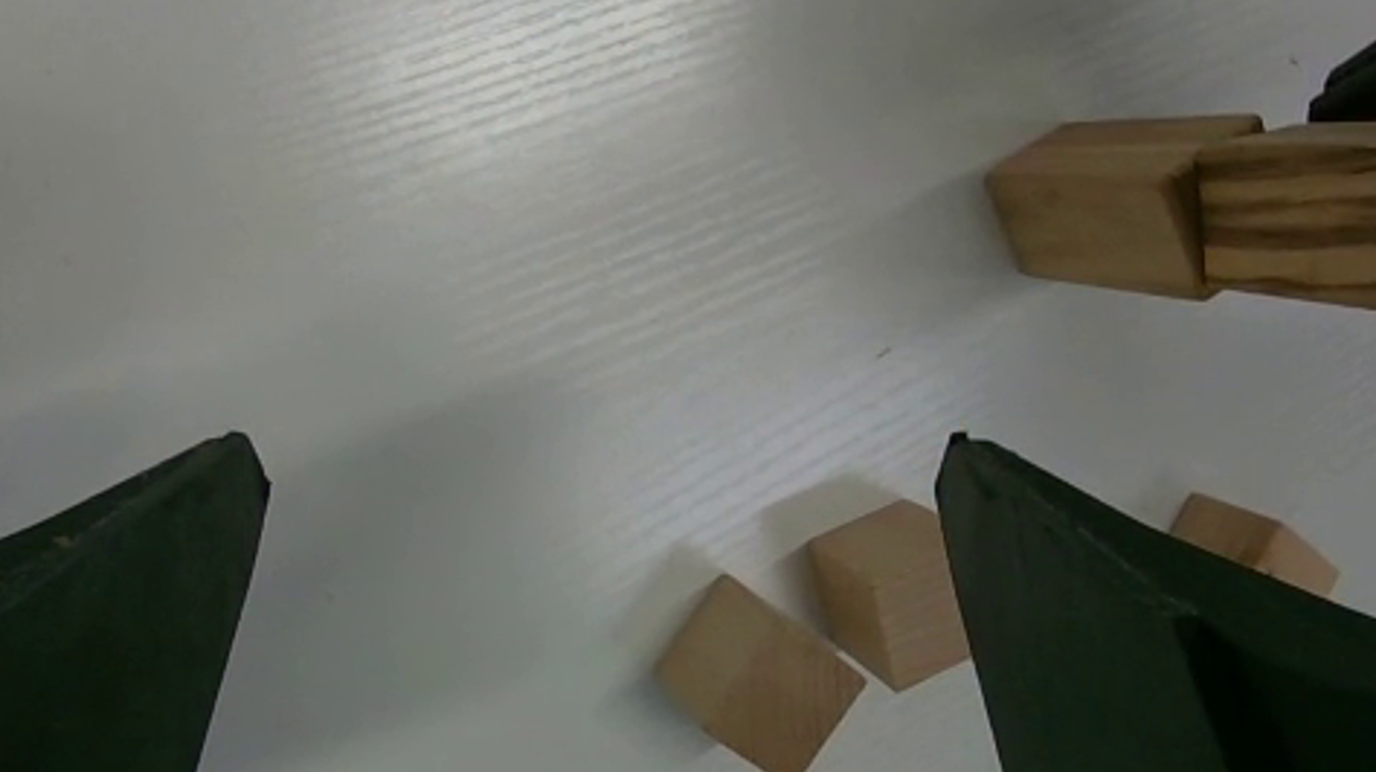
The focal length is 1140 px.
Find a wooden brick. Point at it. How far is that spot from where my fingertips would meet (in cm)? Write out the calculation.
Where the fingertips would meet: at (594, 462), depth: about 14.9 cm
Wooden brick: at (767, 689), depth: about 24.7 cm
Ahead = object depth - fingertip depth = 24.7 - 14.9 = 9.8 cm
Right of the fingertips: about 3.3 cm
Down from the fingertips: about 6.2 cm
Straight-line distance = sqrt(ahead^2 + right^2 + down^2) = sqrt(9.8^2 + 3.3^2 + 6.2^2) = 12.1 cm
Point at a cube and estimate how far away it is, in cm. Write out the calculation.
Location: (883, 573)
Opposite edges: (867, 517), (914, 682)
Size in pixels = sqrt((914 - 867)^2 + (682 - 517)^2) = 172 px
Real size: about 4.0 cm
Distance from the camera = focal length * real size / size in pixels = 1140 * 4.0 / 172 = 26.5 cm
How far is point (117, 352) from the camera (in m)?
0.220
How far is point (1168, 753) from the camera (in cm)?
8.6
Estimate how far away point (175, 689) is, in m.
0.124
